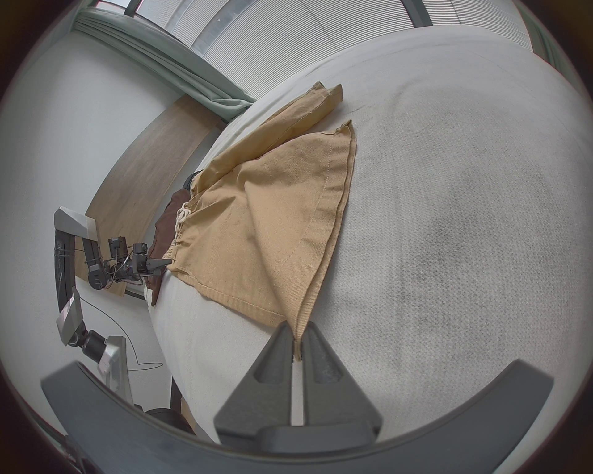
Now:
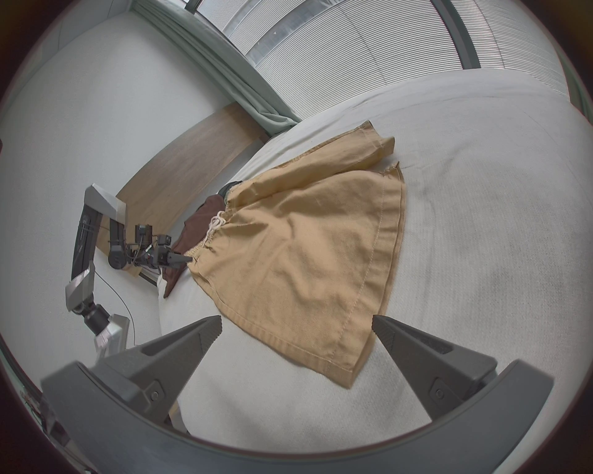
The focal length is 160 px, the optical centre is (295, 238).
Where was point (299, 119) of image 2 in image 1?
[254, 100]
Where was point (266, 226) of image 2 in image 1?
[232, 199]
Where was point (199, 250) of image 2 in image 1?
[173, 249]
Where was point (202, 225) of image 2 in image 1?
[171, 223]
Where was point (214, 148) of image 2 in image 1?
[171, 145]
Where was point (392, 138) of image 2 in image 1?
[339, 84]
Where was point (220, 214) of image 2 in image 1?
[184, 205]
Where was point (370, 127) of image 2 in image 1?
[320, 87]
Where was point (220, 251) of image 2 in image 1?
[191, 241]
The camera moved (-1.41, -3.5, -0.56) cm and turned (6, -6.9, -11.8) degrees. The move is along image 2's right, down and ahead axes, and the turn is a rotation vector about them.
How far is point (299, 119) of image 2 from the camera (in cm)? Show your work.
In image 1: (254, 100)
Lens distortion: too large to triangulate
Estimated depth: about 109.6 cm
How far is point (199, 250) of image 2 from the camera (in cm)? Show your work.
In image 1: (173, 249)
Lens distortion: too large to triangulate
Estimated depth: about 42.4 cm
